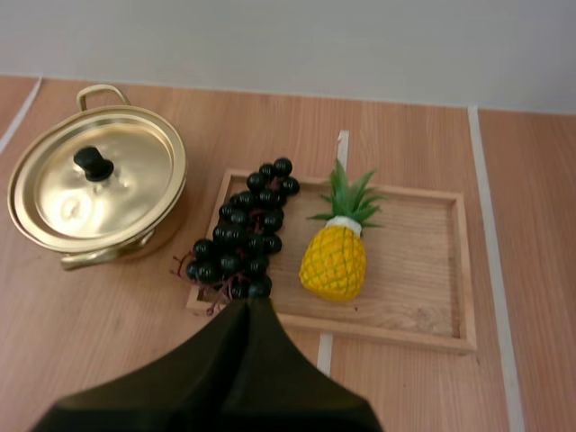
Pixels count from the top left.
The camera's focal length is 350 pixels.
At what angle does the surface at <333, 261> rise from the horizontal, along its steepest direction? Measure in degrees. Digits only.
7

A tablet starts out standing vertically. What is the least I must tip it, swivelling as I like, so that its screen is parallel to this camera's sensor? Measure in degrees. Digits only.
62

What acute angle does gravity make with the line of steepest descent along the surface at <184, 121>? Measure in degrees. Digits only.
90

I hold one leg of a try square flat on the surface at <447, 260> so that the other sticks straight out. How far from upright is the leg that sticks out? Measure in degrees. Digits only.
1

